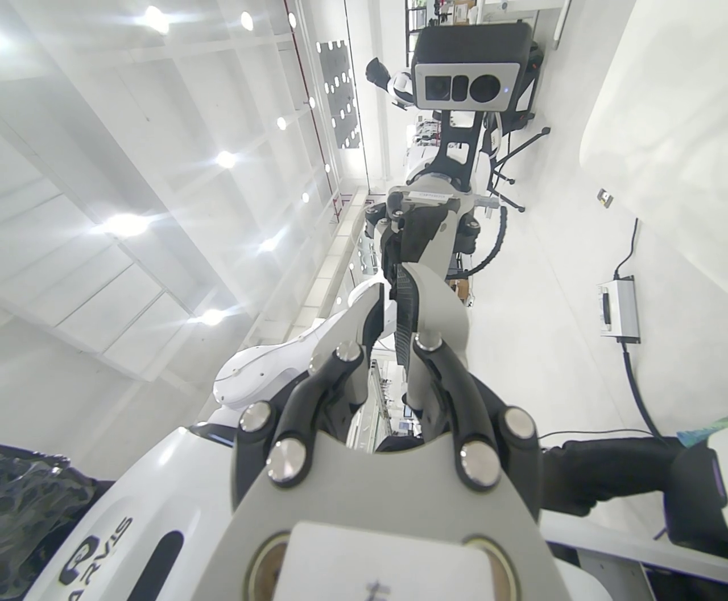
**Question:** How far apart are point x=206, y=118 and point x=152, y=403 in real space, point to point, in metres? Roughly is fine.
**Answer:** Around 4.20 metres.

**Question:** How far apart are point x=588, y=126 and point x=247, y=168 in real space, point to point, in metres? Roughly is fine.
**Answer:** Around 5.17 metres.

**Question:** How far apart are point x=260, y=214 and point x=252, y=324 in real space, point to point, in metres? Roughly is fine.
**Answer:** Around 2.10 metres.

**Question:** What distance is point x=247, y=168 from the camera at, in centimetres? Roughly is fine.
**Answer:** Close to 441 centimetres.

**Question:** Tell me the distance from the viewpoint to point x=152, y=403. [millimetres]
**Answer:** Roughly 3540 millimetres from the viewpoint.

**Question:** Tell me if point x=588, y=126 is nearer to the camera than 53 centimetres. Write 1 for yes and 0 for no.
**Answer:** 1

